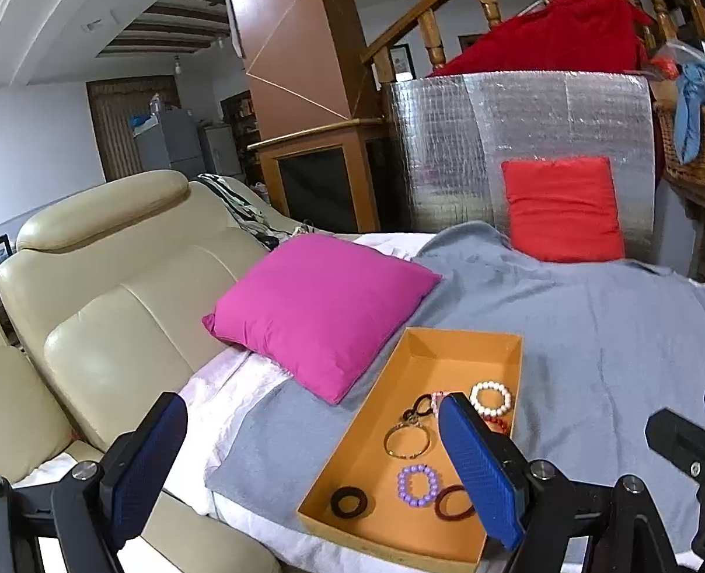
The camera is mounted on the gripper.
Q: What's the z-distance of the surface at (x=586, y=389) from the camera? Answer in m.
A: 0.454 m.
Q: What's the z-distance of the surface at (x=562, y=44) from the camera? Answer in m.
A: 0.872 m.
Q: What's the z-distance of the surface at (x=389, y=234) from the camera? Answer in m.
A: 1.093 m.
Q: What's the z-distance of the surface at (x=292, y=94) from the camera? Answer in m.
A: 1.135 m.
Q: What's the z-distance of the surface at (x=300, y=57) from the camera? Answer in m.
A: 1.061 m.
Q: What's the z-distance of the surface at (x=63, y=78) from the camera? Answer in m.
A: 2.711 m.
